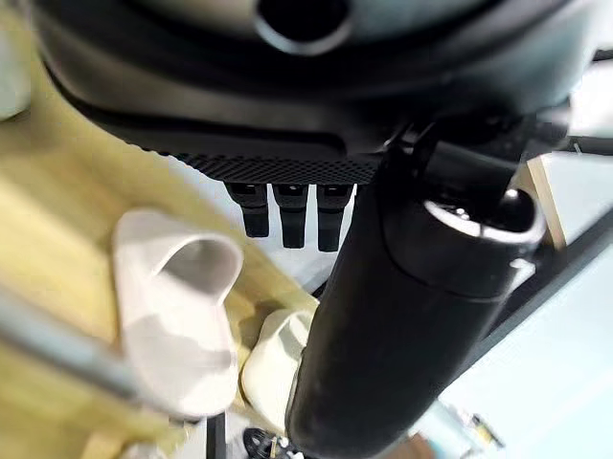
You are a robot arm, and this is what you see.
[request] In this picture, how far from the camera is point [393, 312]? Use a full sentence.
[reply] The z-distance from the camera to point [393, 312] is 6.2 cm.
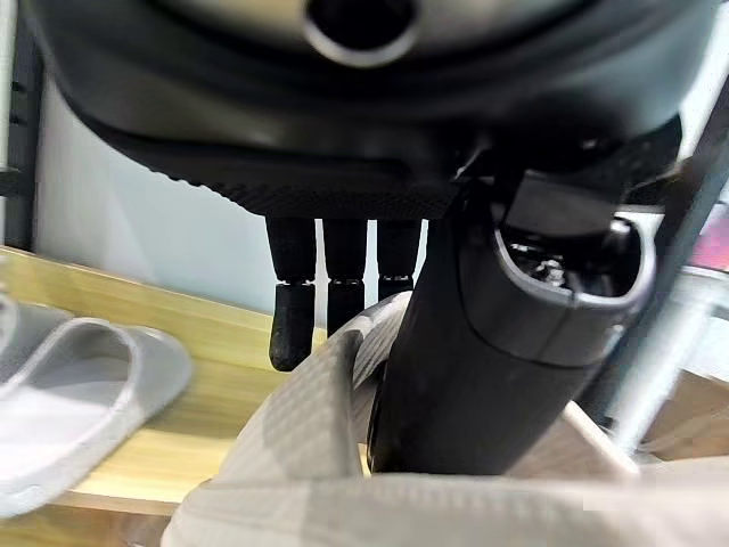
[request] In this picture, how far from the camera is point [546, 308]? Use a full sentence.
[reply] The z-distance from the camera to point [546, 308] is 5.3 cm.
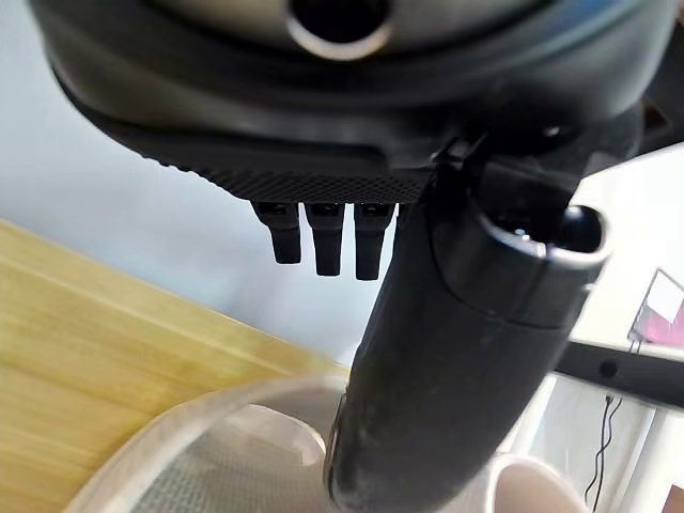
[request] In this picture, how far from the camera is point [453, 115]? Use a full sentence.
[reply] The z-distance from the camera to point [453, 115] is 5.0 cm.
